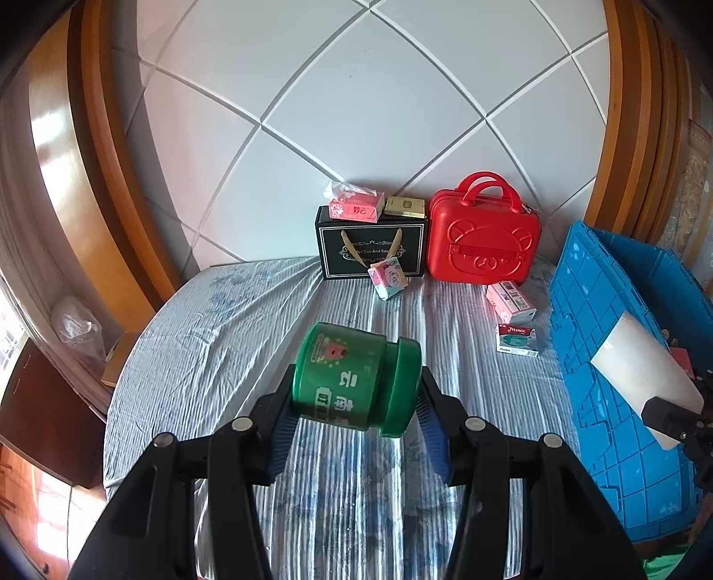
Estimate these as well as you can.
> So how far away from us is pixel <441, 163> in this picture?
Roughly 66.3 cm from the viewpoint.
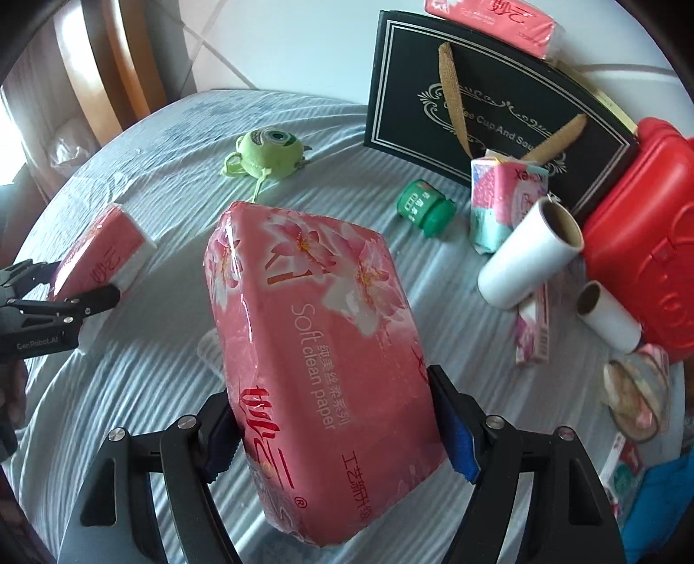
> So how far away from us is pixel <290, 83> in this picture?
Roughly 36.8 cm from the viewpoint.
